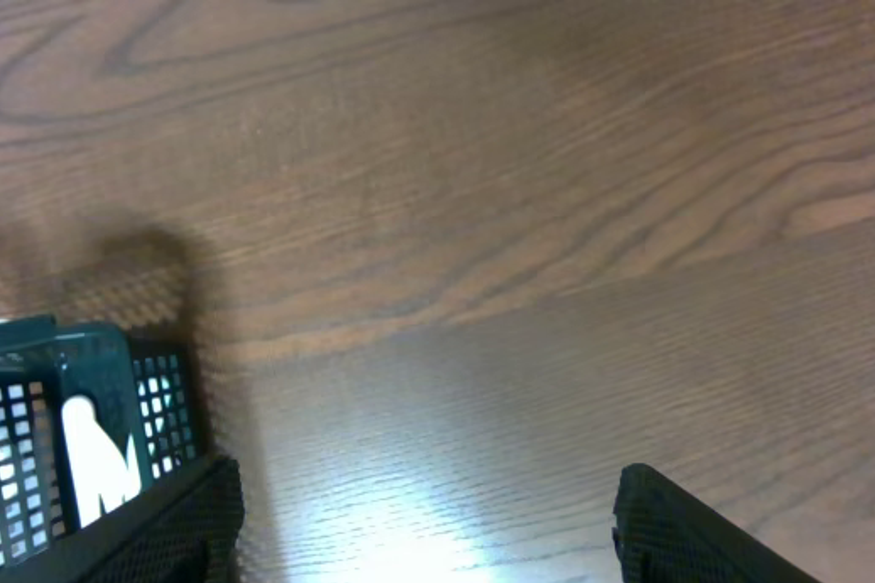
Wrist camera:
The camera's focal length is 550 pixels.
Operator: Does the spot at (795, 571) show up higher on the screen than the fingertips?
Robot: No.
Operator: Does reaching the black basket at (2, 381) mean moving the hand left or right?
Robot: Confirmed: left.
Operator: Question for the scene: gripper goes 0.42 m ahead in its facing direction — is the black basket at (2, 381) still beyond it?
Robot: no
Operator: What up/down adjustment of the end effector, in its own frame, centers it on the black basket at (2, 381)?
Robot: Move 0.124 m down.
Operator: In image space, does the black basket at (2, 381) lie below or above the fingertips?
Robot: In the image, the black basket at (2, 381) is above the fingertips.
